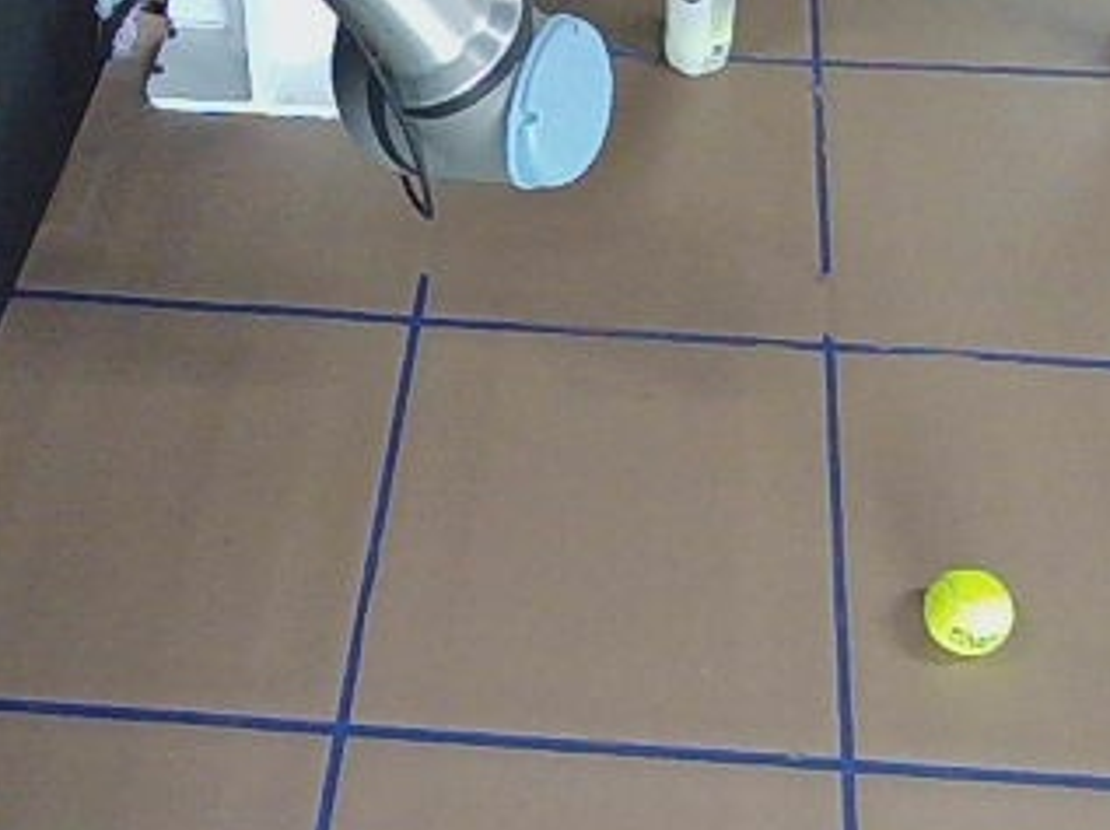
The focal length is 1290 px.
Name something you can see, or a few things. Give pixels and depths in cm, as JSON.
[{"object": "Wilson tennis ball", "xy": [968, 611], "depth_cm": 101.9}]
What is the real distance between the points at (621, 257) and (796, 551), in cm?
35.7
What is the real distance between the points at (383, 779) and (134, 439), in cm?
40.1
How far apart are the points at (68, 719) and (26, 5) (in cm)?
83.3
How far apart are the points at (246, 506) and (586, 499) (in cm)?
29.7
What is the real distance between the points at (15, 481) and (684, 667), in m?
0.610
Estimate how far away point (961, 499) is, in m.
1.144
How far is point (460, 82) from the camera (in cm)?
83.7
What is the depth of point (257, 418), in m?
1.187
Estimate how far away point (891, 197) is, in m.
1.348
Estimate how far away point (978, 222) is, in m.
1.328
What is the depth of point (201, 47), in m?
1.450
